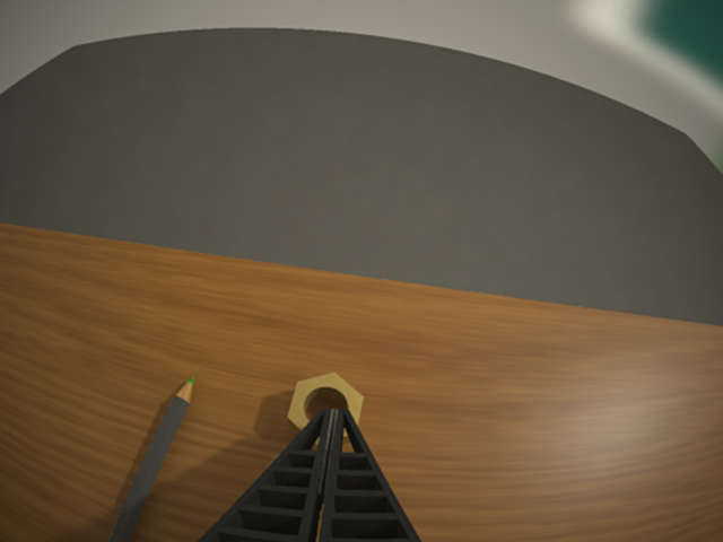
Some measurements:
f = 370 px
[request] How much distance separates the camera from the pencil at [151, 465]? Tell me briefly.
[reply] Approximately 11 cm.
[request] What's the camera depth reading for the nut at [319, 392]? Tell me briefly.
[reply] Roughly 14 cm.
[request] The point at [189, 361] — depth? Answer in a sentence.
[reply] That's 15 cm.
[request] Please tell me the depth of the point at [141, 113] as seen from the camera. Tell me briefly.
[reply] 209 cm, roughly.
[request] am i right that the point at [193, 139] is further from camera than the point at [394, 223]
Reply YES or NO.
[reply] YES
